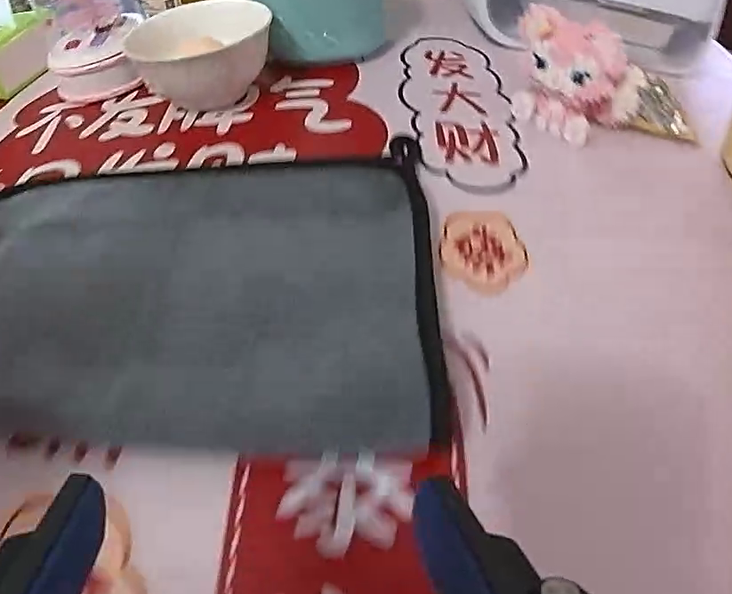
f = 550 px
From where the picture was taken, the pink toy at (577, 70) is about 33.3 cm away.
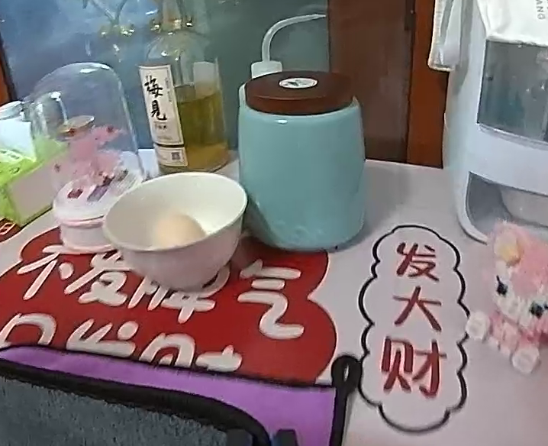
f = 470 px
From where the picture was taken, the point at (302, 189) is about 36.9 cm away.
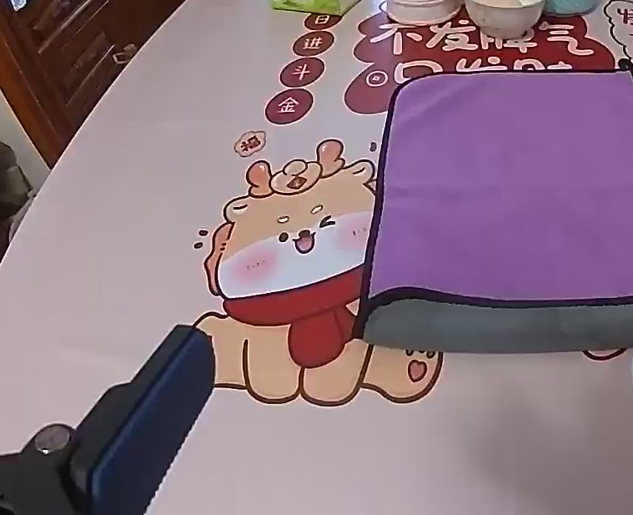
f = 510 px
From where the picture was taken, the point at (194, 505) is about 34.1 cm away.
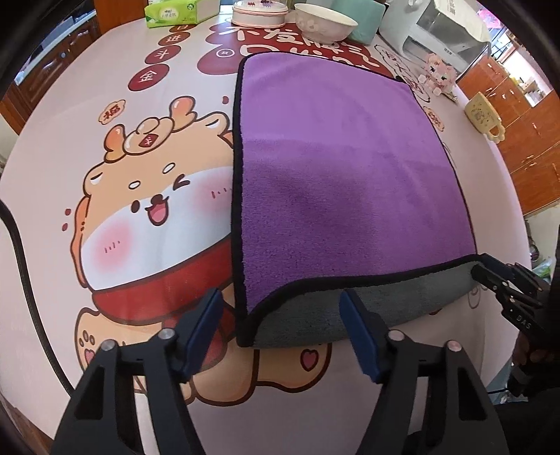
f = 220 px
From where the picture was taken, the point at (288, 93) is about 19.1 cm away.
